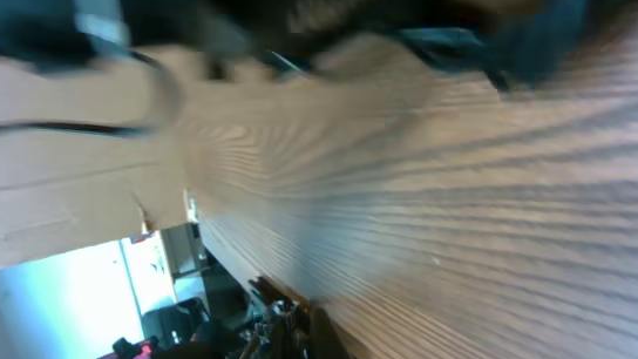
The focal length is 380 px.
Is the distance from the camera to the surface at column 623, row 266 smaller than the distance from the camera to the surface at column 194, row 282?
Yes.
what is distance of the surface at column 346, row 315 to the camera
The surface at column 346, row 315 appears at a camera distance of 32.4 centimeters.
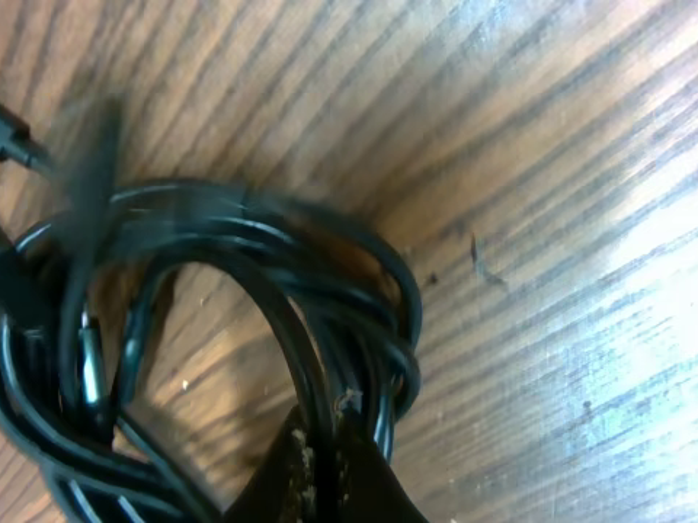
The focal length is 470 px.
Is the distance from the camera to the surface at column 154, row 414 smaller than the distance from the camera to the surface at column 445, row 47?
No.
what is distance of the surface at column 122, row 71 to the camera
The surface at column 122, row 71 appears at a camera distance of 11.4 centimeters.
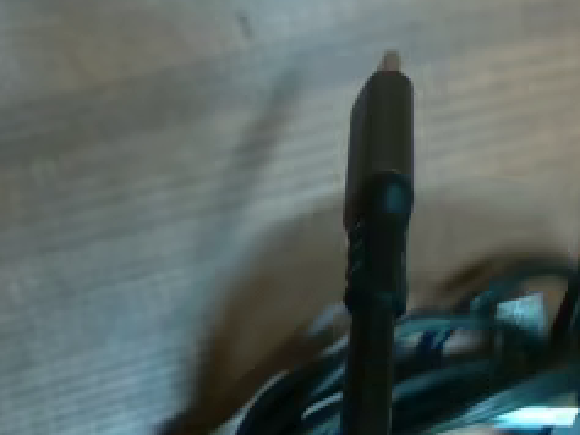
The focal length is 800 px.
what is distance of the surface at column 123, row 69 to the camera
The surface at column 123, row 69 appears at a camera distance of 16.5 centimeters.
